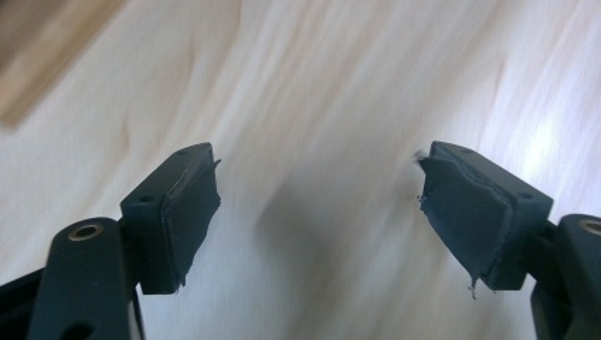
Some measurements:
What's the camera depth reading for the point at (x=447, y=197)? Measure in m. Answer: 0.086 metres
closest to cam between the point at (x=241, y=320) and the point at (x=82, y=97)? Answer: The point at (x=241, y=320)
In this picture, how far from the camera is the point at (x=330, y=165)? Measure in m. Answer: 0.120 metres
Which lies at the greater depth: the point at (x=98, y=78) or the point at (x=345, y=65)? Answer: The point at (x=98, y=78)
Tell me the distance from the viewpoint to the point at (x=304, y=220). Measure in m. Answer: 0.116 metres
